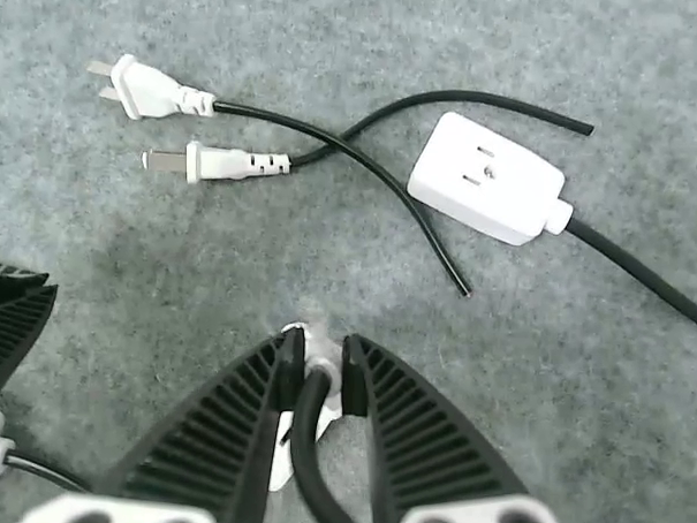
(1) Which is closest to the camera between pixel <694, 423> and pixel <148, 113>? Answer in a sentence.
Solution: Pixel <694, 423> is closest.
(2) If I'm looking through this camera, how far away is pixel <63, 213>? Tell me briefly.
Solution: Depth: 20.9 cm.
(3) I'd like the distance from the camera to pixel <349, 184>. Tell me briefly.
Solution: Looks like 20.2 cm.
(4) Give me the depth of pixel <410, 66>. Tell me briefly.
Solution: 21.4 cm from the camera.
